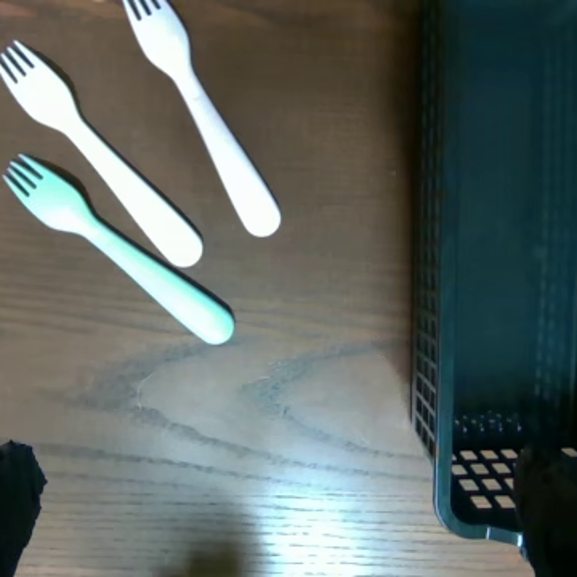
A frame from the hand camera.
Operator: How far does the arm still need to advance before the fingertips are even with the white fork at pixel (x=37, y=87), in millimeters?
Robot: approximately 237 mm
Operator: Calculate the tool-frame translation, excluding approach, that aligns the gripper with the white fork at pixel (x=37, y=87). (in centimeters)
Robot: 13.0 cm left and 4.6 cm up
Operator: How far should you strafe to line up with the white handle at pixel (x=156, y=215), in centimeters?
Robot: 6.6 cm left
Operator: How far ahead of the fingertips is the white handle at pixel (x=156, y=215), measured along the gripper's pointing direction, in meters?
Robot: approximately 0.216 m
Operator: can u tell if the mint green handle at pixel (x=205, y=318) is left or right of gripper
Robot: left
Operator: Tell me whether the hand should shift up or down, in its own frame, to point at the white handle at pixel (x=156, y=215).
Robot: down
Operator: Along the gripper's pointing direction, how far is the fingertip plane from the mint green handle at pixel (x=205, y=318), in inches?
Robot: approximately 7.7 in
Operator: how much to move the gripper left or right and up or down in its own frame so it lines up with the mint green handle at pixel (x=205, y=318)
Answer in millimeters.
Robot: 38 mm left and 77 mm down
